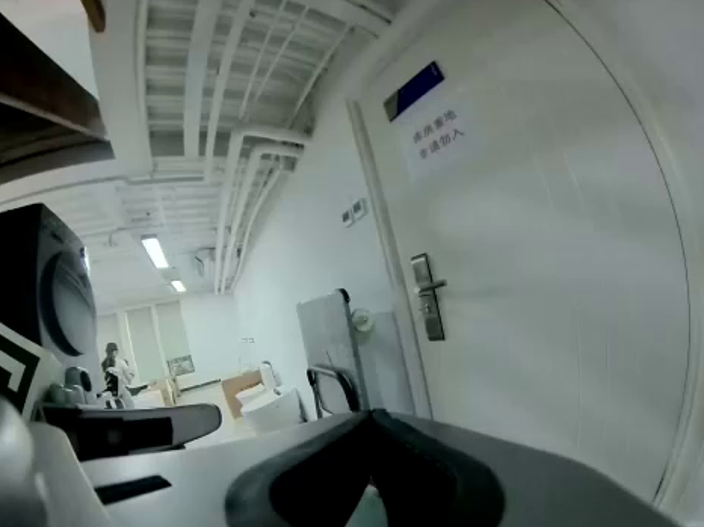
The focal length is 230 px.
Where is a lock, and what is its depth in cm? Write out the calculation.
Position in the image: (426, 296)
Edge pixels: (424, 254), (440, 341)
Size in pixels = sqrt((440 - 424)^2 + (341 - 254)^2) = 88 px
Actual size: about 32.1 cm
Depth = focal length * actual size / size in pixels = 230 * 32.1 / 88 = 83.9 cm
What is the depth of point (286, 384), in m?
2.742
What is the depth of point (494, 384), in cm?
67.3
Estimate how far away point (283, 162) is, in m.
1.526
